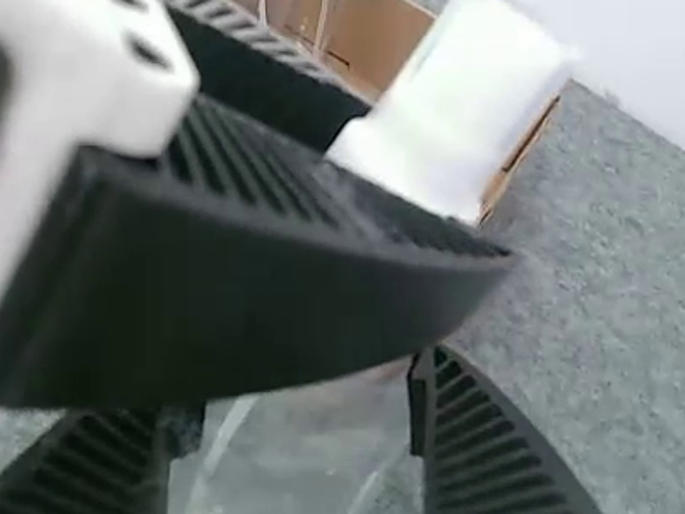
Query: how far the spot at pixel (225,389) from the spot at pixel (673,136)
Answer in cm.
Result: 49.3 cm.
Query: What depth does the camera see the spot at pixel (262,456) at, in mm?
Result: 140 mm.
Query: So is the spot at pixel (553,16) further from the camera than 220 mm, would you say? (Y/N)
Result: Y.
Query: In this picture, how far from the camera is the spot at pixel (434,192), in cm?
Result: 10.2 cm.
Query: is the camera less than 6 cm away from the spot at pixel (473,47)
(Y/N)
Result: N.
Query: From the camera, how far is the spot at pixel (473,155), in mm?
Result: 99 mm.
